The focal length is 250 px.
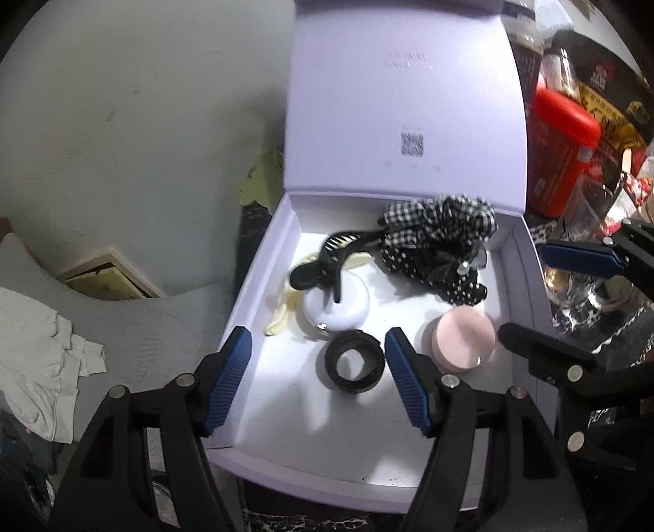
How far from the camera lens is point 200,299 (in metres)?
0.595

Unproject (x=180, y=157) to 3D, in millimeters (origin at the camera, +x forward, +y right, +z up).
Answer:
(361, -240, 182)

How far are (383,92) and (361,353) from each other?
0.220 metres

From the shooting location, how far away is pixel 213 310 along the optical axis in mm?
572

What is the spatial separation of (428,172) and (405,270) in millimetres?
87

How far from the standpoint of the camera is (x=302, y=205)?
23.3 cm

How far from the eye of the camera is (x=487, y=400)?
0.063 meters

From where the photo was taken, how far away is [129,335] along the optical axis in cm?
52.4

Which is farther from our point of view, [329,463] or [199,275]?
[199,275]

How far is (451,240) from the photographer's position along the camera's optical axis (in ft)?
0.563

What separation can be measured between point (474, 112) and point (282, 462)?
12.77 inches

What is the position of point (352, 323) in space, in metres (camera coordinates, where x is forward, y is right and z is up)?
(0.175, 0.024, -0.044)

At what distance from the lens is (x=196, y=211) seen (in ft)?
1.513

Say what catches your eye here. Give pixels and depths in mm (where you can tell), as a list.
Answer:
- lavender box (262,287): 194 mm
- pink compact (462,344): 155 mm
- black band (354,362)

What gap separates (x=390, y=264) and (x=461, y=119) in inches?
5.73

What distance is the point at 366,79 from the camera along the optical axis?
177 millimetres

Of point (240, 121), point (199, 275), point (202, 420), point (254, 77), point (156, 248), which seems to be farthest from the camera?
point (199, 275)

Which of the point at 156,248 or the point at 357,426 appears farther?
the point at 156,248
